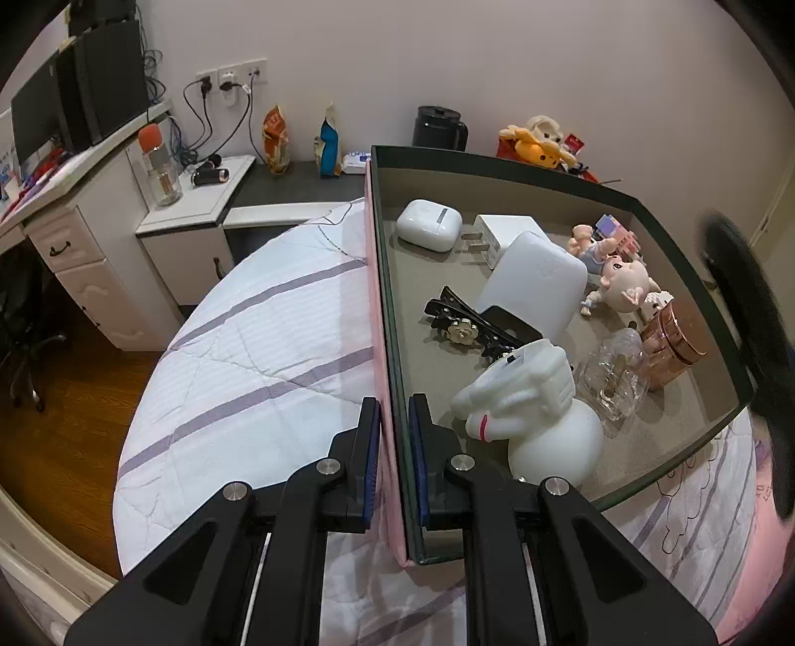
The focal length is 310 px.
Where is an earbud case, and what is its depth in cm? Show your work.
Position in the image: (429, 224)
Edges: (400, 215), (459, 235)
Apparent span = sqrt((459 - 400)^2 + (235 - 215)^2) = 62 px
Actual span: about 4.3 cm
Distance = focal length * actual span / apparent span = 310 * 4.3 / 62 = 21.5 cm
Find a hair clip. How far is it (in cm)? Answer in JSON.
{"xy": [467, 331], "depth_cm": 15.6}
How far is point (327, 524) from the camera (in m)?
0.064
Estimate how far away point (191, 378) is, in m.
0.139
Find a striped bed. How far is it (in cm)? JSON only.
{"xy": [259, 358], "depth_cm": 15.1}
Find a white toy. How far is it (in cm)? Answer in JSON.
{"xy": [537, 413], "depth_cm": 10.5}
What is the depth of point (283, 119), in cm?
73.9
